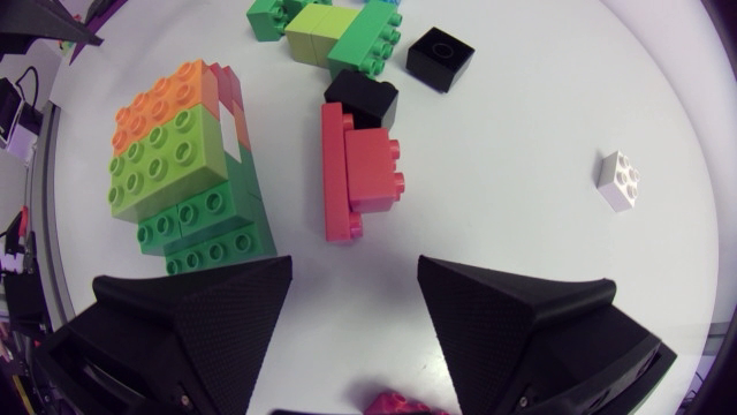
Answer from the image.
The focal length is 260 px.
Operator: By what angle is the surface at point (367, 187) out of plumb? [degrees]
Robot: 89 degrees
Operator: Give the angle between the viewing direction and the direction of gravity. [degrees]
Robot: 11 degrees
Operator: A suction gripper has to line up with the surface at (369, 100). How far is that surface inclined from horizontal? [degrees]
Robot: 3 degrees
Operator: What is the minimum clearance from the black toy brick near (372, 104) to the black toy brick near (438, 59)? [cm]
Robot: 3.4 cm
